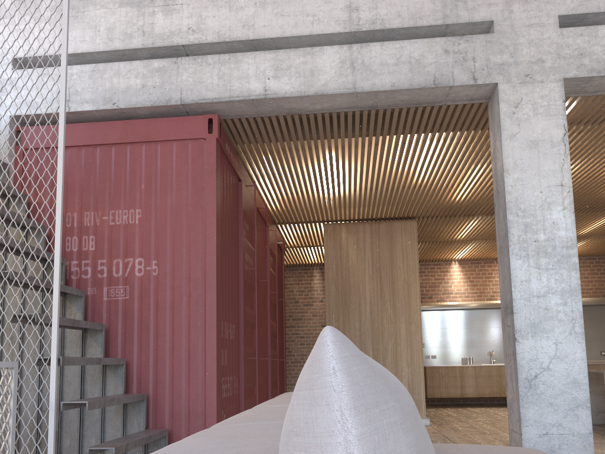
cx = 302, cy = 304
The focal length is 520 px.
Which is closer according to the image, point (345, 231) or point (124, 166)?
point (124, 166)

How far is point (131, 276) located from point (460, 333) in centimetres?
853

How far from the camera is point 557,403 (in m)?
4.00

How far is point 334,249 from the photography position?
326 inches

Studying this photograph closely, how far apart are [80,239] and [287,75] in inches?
92.0

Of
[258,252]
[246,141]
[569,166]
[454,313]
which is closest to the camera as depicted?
[569,166]

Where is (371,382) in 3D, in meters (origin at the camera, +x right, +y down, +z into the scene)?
(0.07, 0.07, 0.49)

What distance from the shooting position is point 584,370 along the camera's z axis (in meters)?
4.01

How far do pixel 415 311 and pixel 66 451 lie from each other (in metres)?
5.38

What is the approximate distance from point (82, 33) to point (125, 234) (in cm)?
191

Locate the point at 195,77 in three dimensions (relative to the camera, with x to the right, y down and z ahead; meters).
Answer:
(-0.94, -2.02, 4.59)

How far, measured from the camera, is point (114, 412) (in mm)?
4322

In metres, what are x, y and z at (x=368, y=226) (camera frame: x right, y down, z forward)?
(1.06, -1.26, 8.26)

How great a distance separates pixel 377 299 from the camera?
26.6ft

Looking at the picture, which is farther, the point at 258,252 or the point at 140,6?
the point at 258,252

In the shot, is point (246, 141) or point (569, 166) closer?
point (569, 166)

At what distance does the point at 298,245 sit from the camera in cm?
1006

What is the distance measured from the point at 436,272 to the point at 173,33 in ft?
28.5

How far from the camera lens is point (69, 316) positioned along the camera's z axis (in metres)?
4.45

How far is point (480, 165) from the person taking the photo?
621 cm

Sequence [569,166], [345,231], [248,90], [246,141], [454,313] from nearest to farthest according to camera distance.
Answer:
[569,166] < [248,90] < [246,141] < [345,231] < [454,313]

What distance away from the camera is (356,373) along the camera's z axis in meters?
0.47

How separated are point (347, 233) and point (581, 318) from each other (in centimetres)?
464
